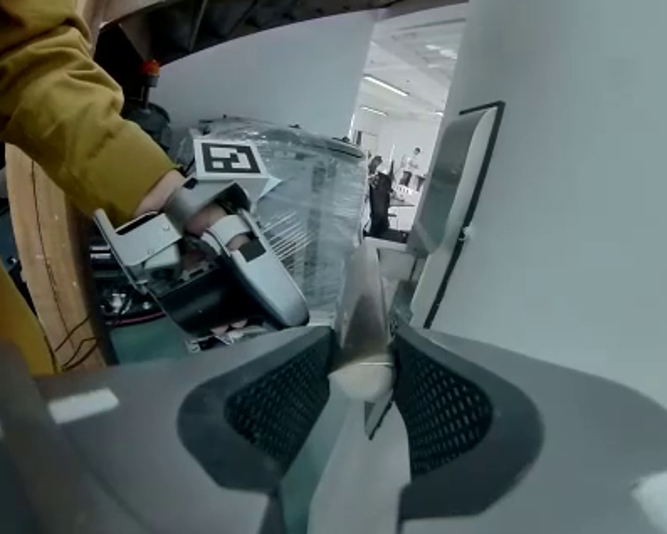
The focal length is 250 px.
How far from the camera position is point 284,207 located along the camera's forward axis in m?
0.864

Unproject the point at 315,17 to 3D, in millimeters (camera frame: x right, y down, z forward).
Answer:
(-205, -1839, 1343)

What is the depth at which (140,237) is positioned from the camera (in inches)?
6.87

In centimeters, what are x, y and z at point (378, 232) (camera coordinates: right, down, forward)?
(43.4, -32.5, 239.3)

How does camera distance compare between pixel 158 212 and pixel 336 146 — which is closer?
pixel 158 212

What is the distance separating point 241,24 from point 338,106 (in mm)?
1143

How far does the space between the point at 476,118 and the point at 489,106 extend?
12mm

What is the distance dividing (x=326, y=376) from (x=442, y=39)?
9.890 ft

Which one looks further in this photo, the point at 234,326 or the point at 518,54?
the point at 234,326

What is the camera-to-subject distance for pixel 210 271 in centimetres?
21.5

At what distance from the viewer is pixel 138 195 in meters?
0.191

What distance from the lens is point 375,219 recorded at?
7.712ft

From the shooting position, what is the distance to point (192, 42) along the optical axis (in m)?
0.991

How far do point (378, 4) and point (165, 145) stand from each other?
193.2 centimetres

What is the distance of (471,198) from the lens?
0.144m

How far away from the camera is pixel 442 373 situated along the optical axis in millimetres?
78
